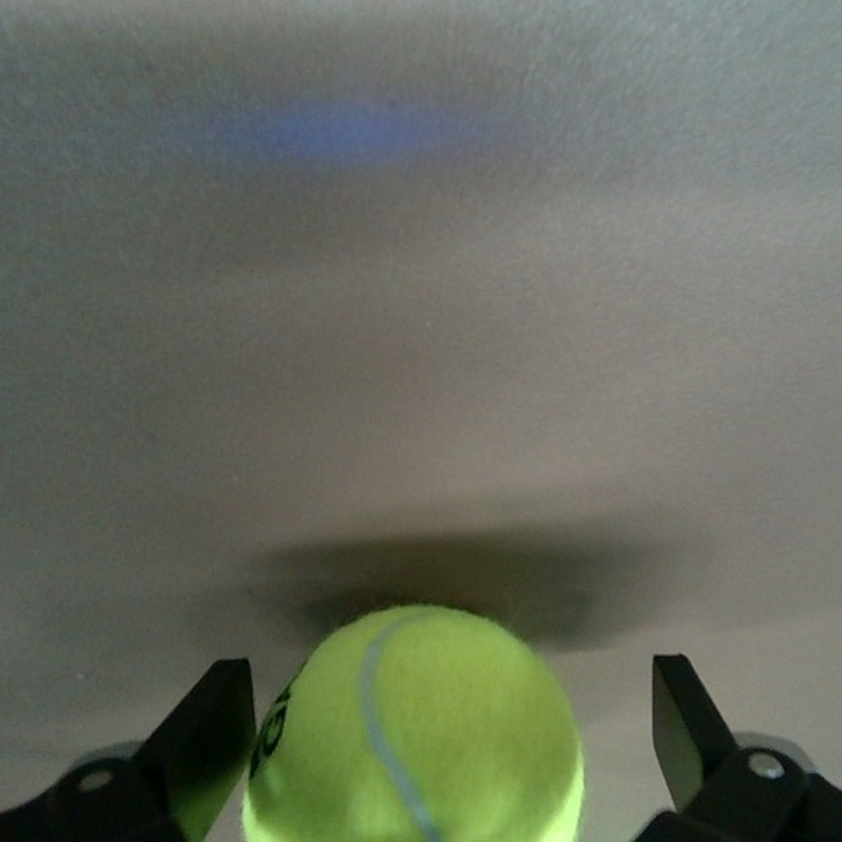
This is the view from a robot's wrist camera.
| end effector tip to the yellow-green tennis ball at [421, 728] distance (millimeters) | 51 |
